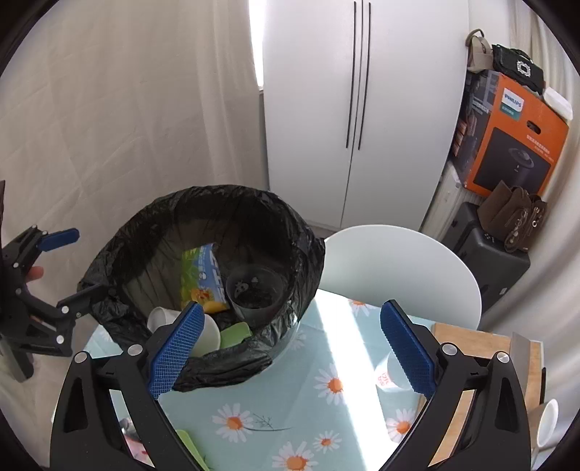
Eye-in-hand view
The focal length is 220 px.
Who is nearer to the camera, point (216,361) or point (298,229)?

point (216,361)

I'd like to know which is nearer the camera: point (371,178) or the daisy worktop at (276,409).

the daisy worktop at (276,409)

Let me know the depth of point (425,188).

102 centimeters

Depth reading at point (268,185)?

147 centimeters

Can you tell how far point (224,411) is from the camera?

24 centimeters

